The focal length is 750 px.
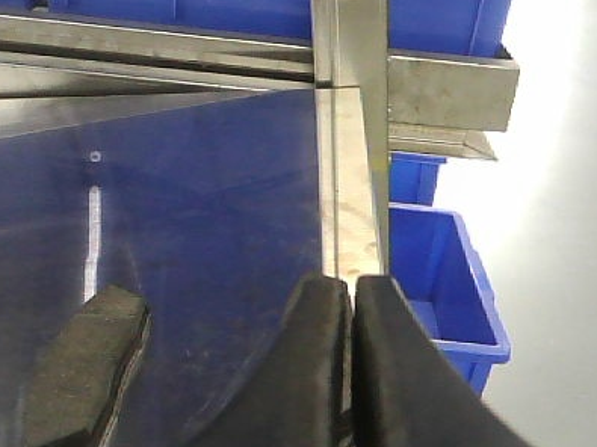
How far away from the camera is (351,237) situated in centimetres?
43.7

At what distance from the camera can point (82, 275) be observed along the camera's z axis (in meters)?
0.42

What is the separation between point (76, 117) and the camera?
60.8 cm

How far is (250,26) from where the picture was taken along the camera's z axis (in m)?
0.71

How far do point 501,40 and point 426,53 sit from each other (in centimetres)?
8.8

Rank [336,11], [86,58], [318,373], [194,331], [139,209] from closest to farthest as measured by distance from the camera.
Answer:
[318,373] → [194,331] → [139,209] → [336,11] → [86,58]

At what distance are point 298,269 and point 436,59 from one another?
0.35 m

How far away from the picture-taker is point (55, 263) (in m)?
0.43

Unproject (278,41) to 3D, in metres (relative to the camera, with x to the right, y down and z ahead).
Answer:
(-0.019, -0.166, 0.671)

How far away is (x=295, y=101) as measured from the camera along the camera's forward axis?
61.4 centimetres

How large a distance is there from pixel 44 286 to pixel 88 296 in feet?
0.09

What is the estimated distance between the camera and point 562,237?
186.7cm

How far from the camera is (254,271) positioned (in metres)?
0.41

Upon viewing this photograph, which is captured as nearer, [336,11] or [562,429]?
[336,11]

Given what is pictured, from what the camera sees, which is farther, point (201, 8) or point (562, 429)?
point (562, 429)

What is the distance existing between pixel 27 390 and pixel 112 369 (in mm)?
41

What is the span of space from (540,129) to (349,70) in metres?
1.91

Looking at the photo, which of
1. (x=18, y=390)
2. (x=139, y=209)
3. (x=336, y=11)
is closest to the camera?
(x=18, y=390)

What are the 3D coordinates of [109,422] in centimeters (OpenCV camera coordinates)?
(-7.6, 8.0, 32.2)

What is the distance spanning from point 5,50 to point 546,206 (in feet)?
5.31

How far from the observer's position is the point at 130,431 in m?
0.32

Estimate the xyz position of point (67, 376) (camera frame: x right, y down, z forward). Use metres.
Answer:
(-0.096, 0.063, 0.331)

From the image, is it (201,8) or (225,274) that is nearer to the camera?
(225,274)
